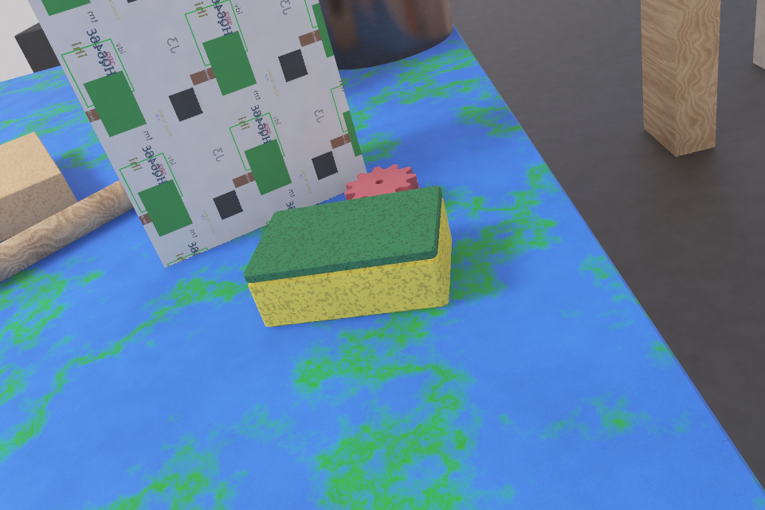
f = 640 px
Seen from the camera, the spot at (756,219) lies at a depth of 5 ft.
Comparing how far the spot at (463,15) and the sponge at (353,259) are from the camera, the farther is the spot at (463,15).
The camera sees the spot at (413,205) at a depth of 1 ft.
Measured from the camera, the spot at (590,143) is 7 ft away.
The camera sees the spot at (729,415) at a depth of 4 ft.
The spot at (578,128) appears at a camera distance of 7 ft.
